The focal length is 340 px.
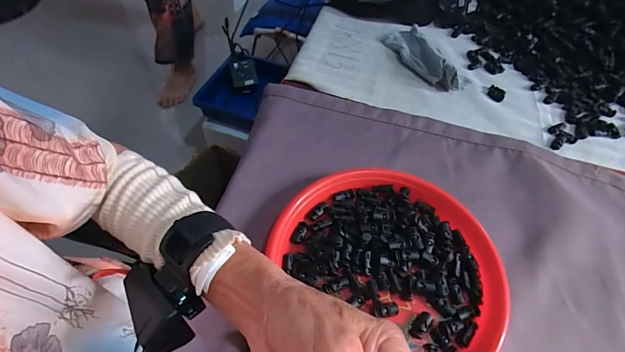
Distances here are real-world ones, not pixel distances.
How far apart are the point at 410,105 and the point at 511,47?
0.273 m

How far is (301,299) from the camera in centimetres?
19.5

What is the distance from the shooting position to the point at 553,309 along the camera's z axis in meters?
0.386

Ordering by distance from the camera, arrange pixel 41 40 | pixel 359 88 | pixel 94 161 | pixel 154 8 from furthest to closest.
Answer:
pixel 41 40 → pixel 154 8 → pixel 359 88 → pixel 94 161

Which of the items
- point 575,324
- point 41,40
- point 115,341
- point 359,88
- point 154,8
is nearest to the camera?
point 115,341

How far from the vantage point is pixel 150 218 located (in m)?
0.267

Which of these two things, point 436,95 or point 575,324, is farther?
point 436,95

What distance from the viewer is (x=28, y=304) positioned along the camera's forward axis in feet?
0.772

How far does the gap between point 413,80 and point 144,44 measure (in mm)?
1421

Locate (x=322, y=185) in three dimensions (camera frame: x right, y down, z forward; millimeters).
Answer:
(12, 12, 435)

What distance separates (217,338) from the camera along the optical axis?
349 mm

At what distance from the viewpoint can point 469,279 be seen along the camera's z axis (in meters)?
0.385

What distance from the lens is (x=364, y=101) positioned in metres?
0.561

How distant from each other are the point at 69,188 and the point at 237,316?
15.1cm

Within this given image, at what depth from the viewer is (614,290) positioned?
1.308 ft

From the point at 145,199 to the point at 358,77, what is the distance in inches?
17.16

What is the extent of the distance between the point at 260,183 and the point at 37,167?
0.262 metres

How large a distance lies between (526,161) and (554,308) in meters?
0.202

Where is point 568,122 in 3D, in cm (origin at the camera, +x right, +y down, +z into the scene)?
(41.7, -8.7, 55.7)

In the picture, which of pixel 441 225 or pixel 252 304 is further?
pixel 441 225

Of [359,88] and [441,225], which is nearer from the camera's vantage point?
[441,225]

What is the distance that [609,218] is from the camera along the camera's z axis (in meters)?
0.447

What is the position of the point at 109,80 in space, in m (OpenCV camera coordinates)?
(-0.989, -0.463, 1.666)
